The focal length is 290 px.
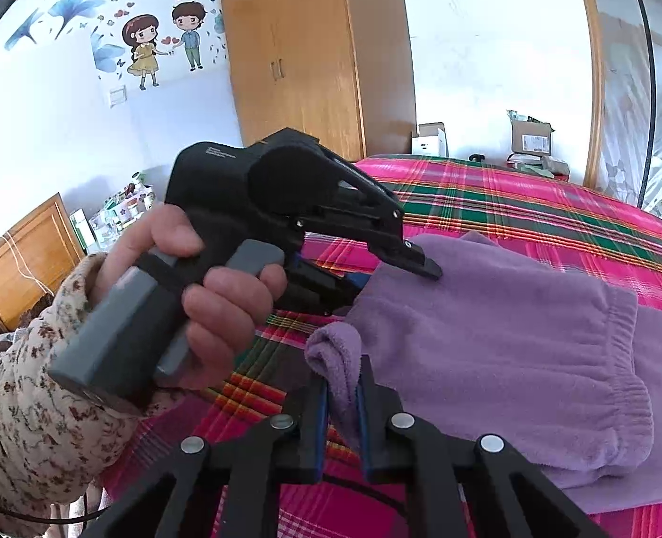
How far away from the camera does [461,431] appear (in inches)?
4.35

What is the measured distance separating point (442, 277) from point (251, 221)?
13.6 centimetres

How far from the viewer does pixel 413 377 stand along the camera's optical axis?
0.455 feet

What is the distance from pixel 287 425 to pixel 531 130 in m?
1.487

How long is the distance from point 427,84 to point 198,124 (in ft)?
4.127

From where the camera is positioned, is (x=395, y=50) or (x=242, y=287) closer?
(x=242, y=287)

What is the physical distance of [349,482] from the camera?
0.122 meters

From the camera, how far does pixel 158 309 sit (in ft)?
0.292

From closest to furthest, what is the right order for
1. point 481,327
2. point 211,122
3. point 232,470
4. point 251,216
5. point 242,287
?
1. point 232,470
2. point 242,287
3. point 251,216
4. point 481,327
5. point 211,122

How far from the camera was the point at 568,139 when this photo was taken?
37.41 inches

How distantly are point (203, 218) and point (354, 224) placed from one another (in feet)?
0.275

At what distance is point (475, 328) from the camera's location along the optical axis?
0.160 m

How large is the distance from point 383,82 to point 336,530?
1425 mm

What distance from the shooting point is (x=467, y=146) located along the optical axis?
53.01 inches

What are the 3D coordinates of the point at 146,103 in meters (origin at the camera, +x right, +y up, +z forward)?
(-0.920, 0.839, 1.056)

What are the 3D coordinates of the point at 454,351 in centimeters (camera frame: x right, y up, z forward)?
(6.9, -4.5, 14.7)

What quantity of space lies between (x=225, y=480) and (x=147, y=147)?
5.133 feet

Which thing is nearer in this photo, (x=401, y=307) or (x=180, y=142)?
(x=401, y=307)

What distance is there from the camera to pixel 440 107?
132.6cm

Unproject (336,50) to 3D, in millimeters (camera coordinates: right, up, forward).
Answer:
(13, 888, 931)

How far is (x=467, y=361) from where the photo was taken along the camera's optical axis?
140 mm

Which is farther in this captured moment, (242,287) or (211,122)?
(211,122)

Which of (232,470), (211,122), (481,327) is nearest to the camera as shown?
(232,470)
